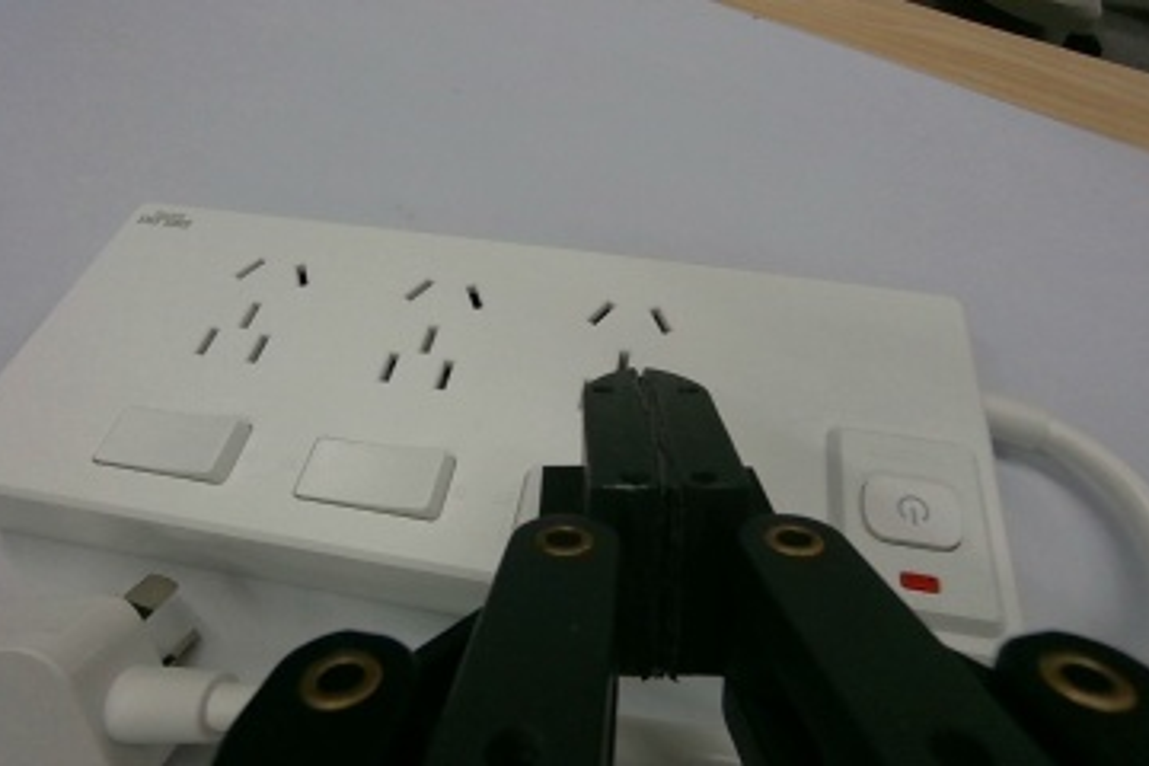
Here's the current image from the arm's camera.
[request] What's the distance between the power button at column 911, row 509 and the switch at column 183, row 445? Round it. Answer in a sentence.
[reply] Measured point to point, the power button at column 911, row 509 and the switch at column 183, row 445 are 14 cm apart.
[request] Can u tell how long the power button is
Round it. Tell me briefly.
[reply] End to end, the power button spans about 2 cm.
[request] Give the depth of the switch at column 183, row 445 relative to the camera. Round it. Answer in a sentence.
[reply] Seen from the camera, the switch at column 183, row 445 lies at a depth of 14 cm.
